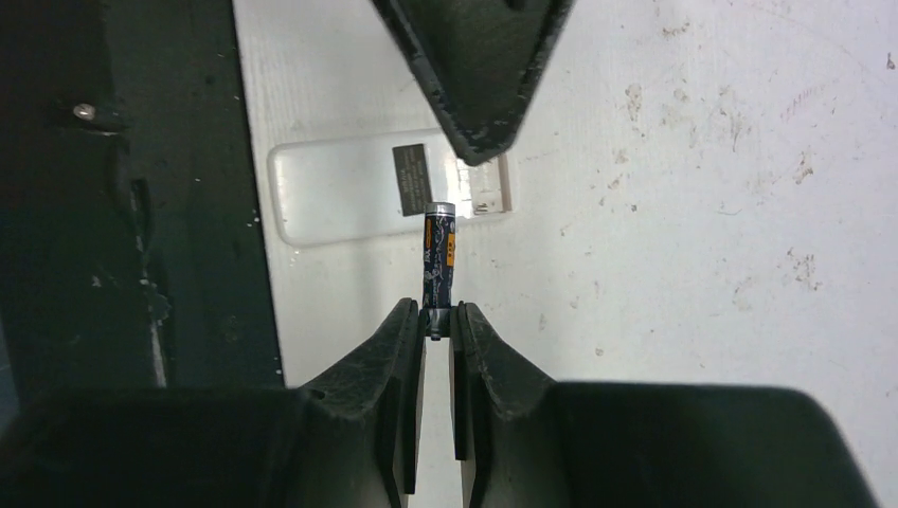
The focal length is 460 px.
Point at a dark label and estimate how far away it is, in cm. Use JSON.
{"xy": [410, 159], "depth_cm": 24.4}
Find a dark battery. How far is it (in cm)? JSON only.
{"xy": [437, 211], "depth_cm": 13.9}
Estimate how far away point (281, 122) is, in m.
0.248
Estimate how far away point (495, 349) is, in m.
0.099
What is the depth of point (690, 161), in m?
0.293
